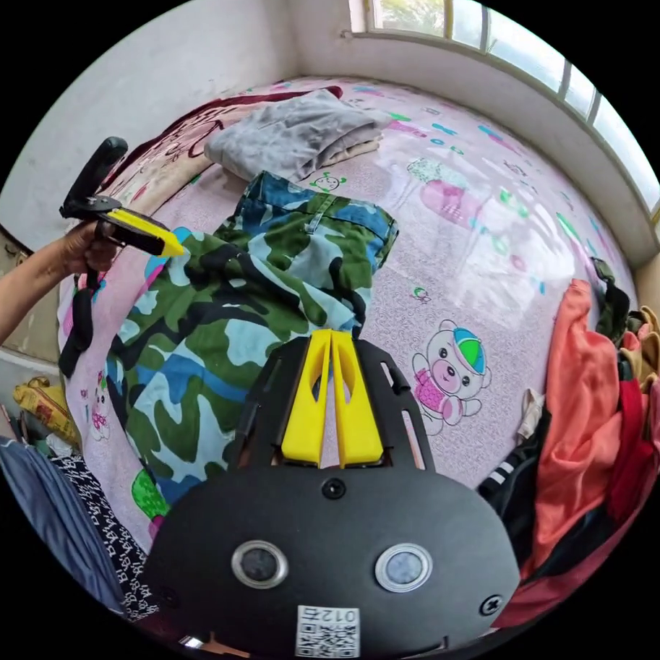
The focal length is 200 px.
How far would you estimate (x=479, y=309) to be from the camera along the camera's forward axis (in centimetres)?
30.1

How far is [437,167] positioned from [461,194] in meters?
0.120

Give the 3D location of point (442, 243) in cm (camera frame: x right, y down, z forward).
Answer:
(21.6, -16.7, 33.9)

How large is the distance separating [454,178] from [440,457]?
0.646 m

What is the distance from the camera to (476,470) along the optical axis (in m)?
0.229

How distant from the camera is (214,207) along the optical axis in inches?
15.65

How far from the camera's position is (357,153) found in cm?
41.5

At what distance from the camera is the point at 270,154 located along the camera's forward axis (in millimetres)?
343

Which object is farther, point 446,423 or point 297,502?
point 446,423

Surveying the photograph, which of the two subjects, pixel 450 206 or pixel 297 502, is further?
pixel 450 206

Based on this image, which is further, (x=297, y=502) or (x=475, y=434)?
(x=475, y=434)

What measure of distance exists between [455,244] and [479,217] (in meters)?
0.145

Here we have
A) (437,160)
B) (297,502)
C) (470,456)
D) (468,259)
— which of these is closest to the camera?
(297,502)

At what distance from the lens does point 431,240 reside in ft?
1.119

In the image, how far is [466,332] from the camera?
0.291 meters

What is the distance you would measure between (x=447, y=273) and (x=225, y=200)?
0.517 meters

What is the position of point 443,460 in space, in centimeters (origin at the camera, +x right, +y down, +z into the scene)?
(17.0, 19.5, 24.0)

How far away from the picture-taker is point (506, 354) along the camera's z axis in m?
0.277

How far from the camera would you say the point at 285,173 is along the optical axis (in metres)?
0.362

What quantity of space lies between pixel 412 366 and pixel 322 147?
0.489 metres

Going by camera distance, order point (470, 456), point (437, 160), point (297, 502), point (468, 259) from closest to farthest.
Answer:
point (297, 502)
point (470, 456)
point (468, 259)
point (437, 160)

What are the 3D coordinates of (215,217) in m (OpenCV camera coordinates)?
(-0.264, -0.258, 0.384)

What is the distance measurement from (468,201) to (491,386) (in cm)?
43.1
